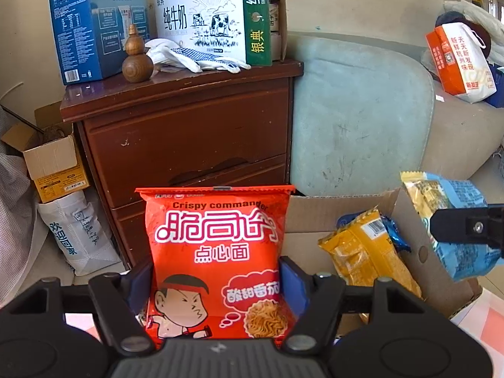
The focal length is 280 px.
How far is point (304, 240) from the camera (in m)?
0.348
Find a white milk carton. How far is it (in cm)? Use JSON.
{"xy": [213, 19], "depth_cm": 50.0}
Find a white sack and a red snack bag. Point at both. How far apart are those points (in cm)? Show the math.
White sack: pixel (77, 232), depth: about 64.0 cm
Red snack bag: pixel (215, 262), depth: about 13.1 cm
Gap in the image plane: about 35.5 cm
Depth gap = 64.0 - 13.1 = 50.9 cm
Straight-line distance = sqrt(gap in the image plane^2 + depth gap^2) = sqrt(35.5^2 + 50.9^2) = 62.1 cm
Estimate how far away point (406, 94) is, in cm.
35.0
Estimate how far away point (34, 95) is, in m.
0.666
